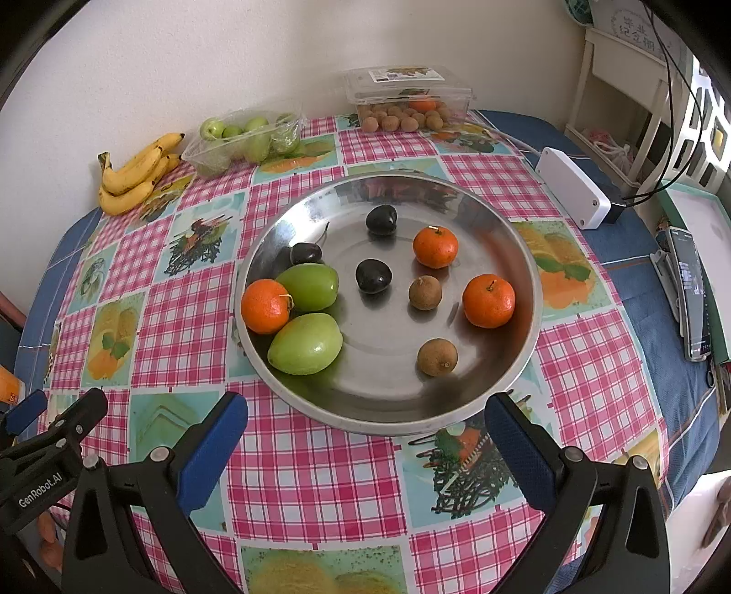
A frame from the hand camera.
Okay, point (395,548) versus point (568,259): which one's closer to the camera?
(A) point (395,548)
(B) point (568,259)
=> A
Camera-to-point (429,149) range?
(A) 314 mm
(B) 224 mm
=> A
Can you tell how much farther the camera is from point (425,178) than from point (565,385)?
(A) 72 mm
(B) 41 mm
=> A
How far does the camera sit from point (217,186)?
(A) 1064 mm
(B) 584 mm
(C) 320 mm
=> C
Taking depth into account, what's the distance between point (217,186) and point (429,149)?
(A) 590 mm
(B) 142 mm
(C) 290 mm
=> C
Depth of point (147,223) from the viewer?
(A) 311 mm
(B) 143 mm
(C) 1471 mm
(D) 677 mm
=> A
